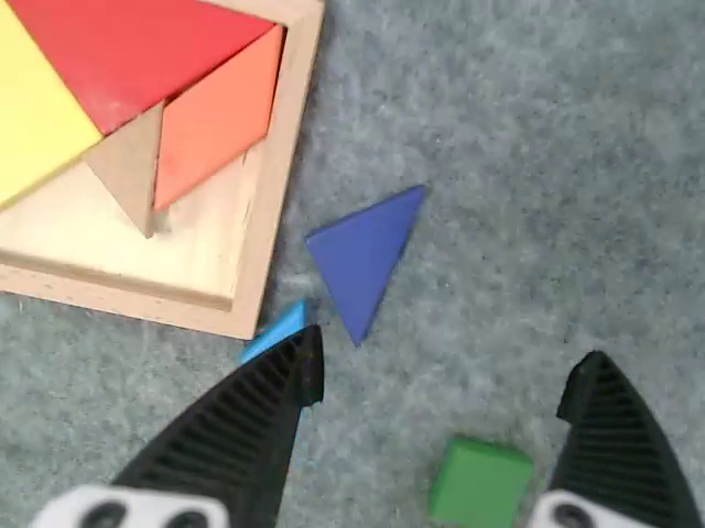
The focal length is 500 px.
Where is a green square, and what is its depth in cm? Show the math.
Location: (479, 482)
Edges: (436, 475), (523, 495)
Apparent size = sqrt((523 - 436)**2 + (495 - 475)**2) = 89 px
Actual size ~ 3.7 cm
Depth = focal length * actual size / apparent size = 500 * 3.7 / 89 = 20.8 cm
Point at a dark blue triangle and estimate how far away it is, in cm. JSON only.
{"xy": [364, 255], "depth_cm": 18.7}
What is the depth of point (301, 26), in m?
0.169
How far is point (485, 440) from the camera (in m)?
0.213
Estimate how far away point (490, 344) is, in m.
0.203
